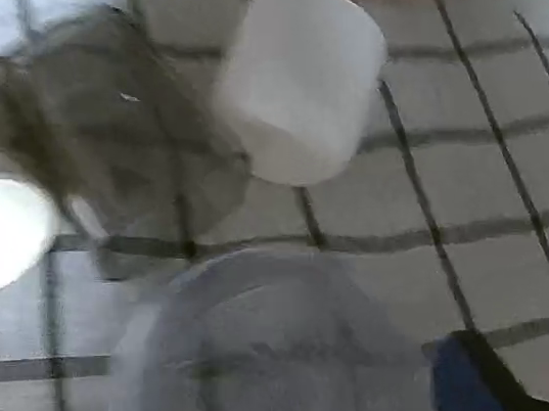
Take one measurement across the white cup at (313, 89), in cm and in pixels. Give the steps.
Actual size ≈ 6.2 cm
Edges: (223, 63), (369, 106)
Apparent size = sqrt((369 - 223)^2 + (106 - 63)^2) = 152 px
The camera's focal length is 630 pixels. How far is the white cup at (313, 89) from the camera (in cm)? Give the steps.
Depth = focal length * actual size / apparent size = 630 * 6.2 / 152 = 25.7 cm
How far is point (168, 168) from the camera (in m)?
0.22
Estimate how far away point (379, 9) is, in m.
0.34
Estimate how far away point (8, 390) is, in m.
0.22
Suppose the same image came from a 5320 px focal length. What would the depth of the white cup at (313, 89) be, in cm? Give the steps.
Depth = focal length * actual size / apparent size = 5320 * 6.2 / 152 = 217.0 cm
